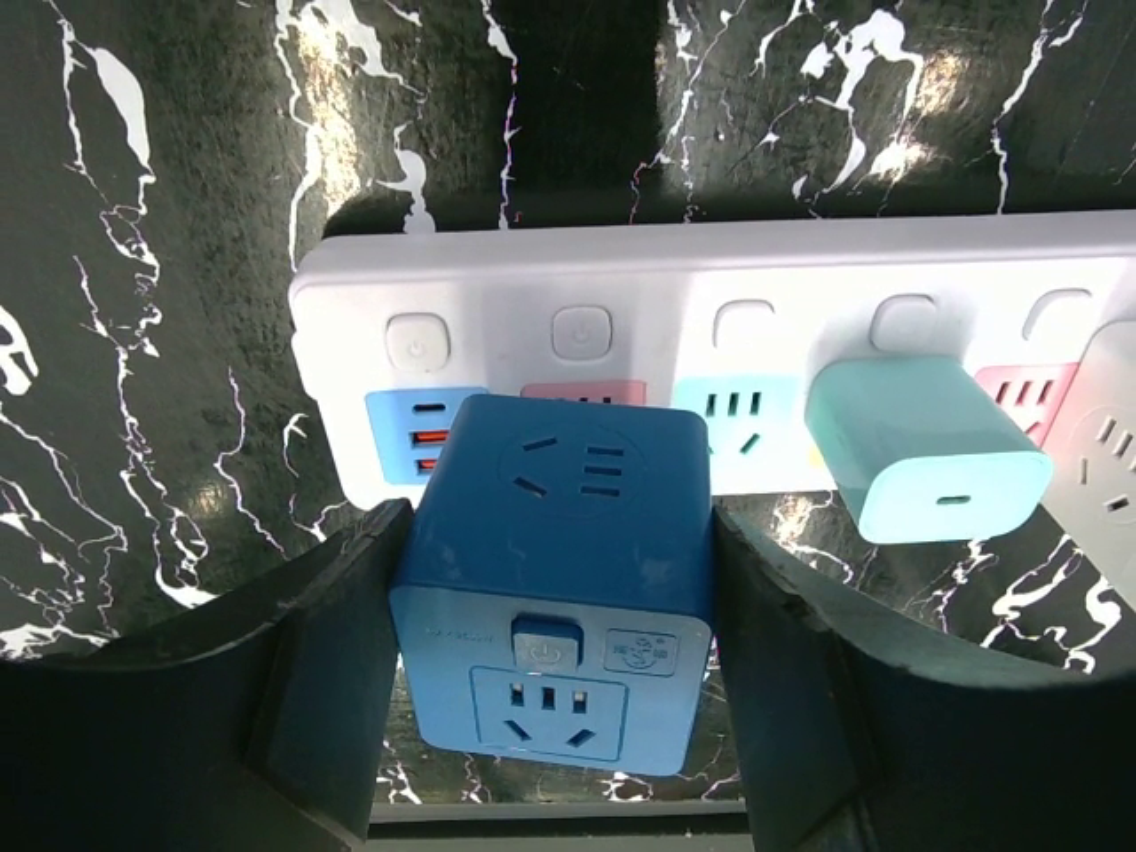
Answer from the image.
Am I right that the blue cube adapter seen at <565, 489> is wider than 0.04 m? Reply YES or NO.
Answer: YES
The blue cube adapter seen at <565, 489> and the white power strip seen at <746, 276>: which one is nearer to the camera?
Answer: the blue cube adapter
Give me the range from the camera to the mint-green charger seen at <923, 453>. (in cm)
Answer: around 15.3 cm
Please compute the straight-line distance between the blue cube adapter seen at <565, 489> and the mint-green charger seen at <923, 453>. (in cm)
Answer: around 8.2 cm
